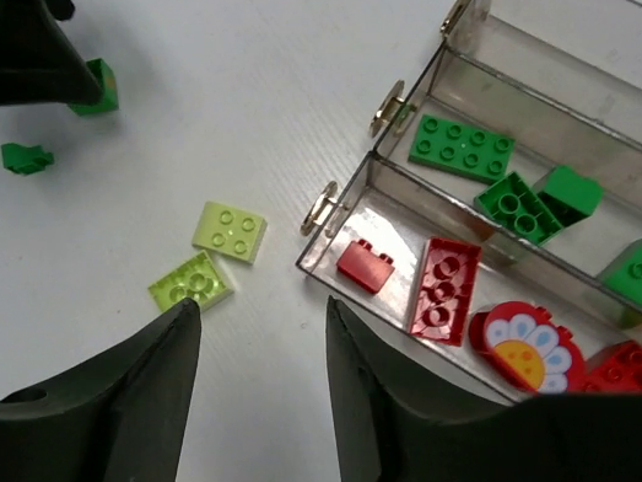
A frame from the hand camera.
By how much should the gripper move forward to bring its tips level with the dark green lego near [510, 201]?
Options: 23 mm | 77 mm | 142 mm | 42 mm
142 mm

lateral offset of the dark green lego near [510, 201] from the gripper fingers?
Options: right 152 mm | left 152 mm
right 152 mm

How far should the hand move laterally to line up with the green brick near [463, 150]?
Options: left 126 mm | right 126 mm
right 126 mm

